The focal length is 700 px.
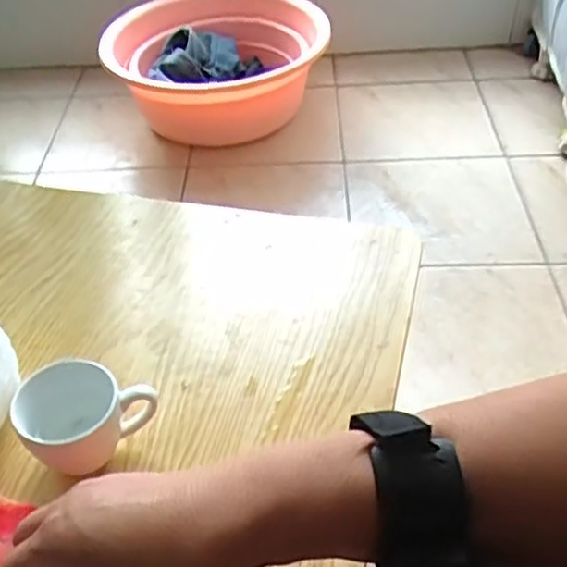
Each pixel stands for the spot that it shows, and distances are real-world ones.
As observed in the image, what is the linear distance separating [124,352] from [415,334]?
647 mm

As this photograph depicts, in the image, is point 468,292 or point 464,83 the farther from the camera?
point 464,83

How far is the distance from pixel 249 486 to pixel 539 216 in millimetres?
1099

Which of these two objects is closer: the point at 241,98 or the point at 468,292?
the point at 468,292

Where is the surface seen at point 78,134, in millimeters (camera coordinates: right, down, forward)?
(-438, -317, 1471)

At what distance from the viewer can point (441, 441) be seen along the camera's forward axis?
0.967 ft

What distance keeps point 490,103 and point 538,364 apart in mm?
688

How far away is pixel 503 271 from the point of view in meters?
1.138

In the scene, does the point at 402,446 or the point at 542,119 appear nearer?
the point at 402,446

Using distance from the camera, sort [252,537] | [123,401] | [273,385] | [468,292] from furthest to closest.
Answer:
[468,292]
[273,385]
[123,401]
[252,537]

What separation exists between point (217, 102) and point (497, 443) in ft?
3.460

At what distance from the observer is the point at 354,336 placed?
48.0 centimetres

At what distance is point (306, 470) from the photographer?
28.2cm

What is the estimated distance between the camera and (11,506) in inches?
14.91

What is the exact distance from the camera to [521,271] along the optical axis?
1.138 m

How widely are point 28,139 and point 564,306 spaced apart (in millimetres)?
1097

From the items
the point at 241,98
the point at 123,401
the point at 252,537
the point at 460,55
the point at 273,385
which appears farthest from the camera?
the point at 460,55

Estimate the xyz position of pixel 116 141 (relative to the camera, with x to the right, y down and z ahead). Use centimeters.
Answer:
(-34.5, -29.3, 142.5)

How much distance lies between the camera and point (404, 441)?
0.293 meters

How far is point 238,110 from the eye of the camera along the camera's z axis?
1304 millimetres

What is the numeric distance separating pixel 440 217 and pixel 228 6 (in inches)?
26.03

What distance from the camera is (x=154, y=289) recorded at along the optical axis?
52.2 cm

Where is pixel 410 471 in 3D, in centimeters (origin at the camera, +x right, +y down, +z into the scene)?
(5.1, 7.6, 28.7)
